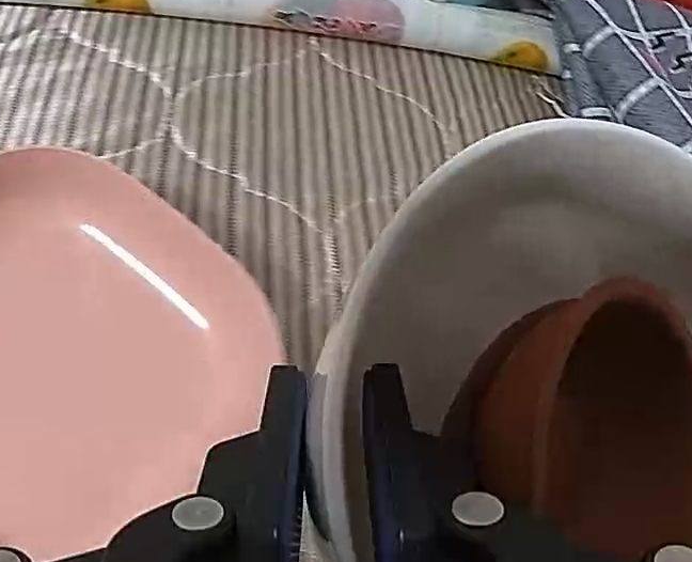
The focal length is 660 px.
The distance from the camera to the point at column 24, row 115 is 280 mm.
The z-distance from the camera to the point at column 189, row 94 is 314 mm.
The distance from the camera to the point at column 33, row 67 is 295 mm.
The camera sees the point at column 156, row 305 at a depth of 228 mm.
Depth comparison of the point at column 154, row 19 and the point at column 690, row 282: the farther is the point at column 154, row 19.
The z-distance from the camera to the point at column 583, row 188 is 133 mm.
The distance from the point at column 24, row 115 to the point at column 33, row 67 is 34 mm.
